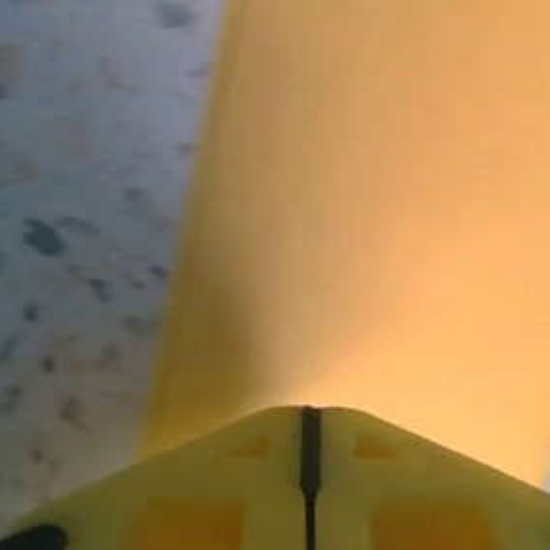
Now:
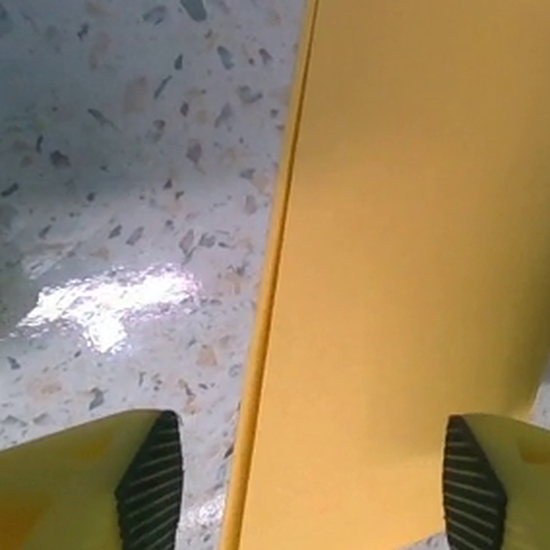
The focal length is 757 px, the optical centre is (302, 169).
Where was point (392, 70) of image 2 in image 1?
[341, 246]
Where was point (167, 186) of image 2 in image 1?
[36, 459]
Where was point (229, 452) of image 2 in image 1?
out of view
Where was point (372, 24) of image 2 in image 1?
[309, 199]
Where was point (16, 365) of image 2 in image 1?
out of view
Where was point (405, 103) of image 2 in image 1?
[362, 279]
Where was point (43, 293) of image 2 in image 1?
out of view
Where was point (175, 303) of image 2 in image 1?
out of view
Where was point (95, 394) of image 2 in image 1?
out of view
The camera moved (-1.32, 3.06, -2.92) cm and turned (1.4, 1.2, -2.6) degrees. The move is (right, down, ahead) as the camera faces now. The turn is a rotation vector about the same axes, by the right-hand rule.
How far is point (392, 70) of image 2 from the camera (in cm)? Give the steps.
Same point in image 1: (341, 246)
Lens distortion: small
Corrected for the turn = (341, 246) rotated by (-1.4, -1.2, 2.6) degrees = (321, 266)
Shift in y = 266 - 70 = 196 px
Pixels from centre = 266 - 169 = 97 px
Depth = (focal length * move down - pixels from centre * move ahead) / shift = (757 * 3.06 - 97 * (-2.92)) / 196 = (2316.42 - (-283.24)) / 196 = 2599.66 / 196 = 13.3 cm
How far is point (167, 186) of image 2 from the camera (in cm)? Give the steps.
Same point in image 1: (36, 459)
Lens distortion: small
Corrected for the turn = (36, 459) rotated by (-1.4, -1.2, 2.6) degrees = (2, 470)
Shift in y = 470 - 186 = 284 px
Pixels from centre = 470 - 169 = 301 px
Depth = (focal length * move down - pixels from centre * move ahead) / shift = (757 * 3.06 - 301 * (-2.92)) / 284 = (2316.42 - (-878.92)) / 284 = 3195.34 / 284 = 11.3 cm
